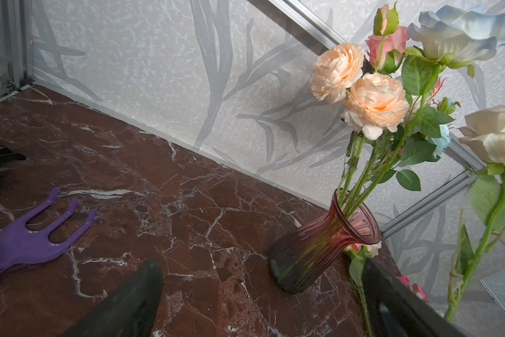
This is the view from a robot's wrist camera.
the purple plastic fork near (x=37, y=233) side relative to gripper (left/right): left
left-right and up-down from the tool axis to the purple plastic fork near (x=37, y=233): 30.2 cm left, 13.4 cm down
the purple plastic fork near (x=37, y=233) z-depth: 28.3 cm
